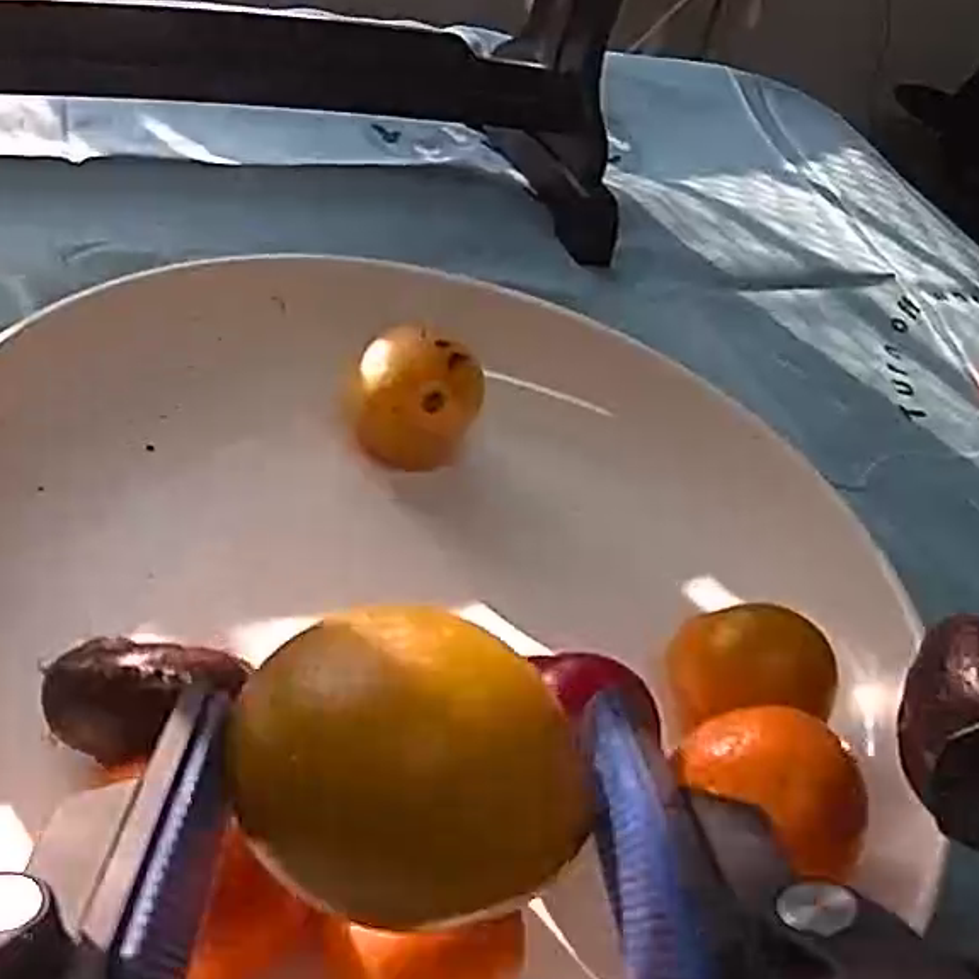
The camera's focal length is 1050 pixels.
Operator: If each half of the frame held a separate inventory, which half's inventory, left or right, would be missing the dark brown oblong fruit at <133, 687>?
Robot: right
Operator: Seen by the camera, which item is not farther right, the greenish-yellow citrus at <411, 763> or the dark brown oblong fruit at <133, 687>?
Robot: the dark brown oblong fruit
